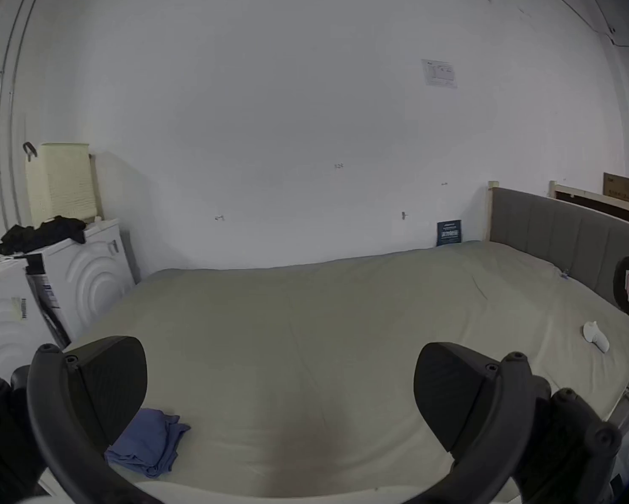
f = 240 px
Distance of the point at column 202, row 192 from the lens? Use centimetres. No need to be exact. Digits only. 113
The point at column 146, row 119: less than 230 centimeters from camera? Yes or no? Yes.
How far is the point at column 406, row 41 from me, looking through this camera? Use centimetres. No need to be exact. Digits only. 93
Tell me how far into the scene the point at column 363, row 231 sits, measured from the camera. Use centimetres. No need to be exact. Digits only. 126
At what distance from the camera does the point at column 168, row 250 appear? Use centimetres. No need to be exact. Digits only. 121
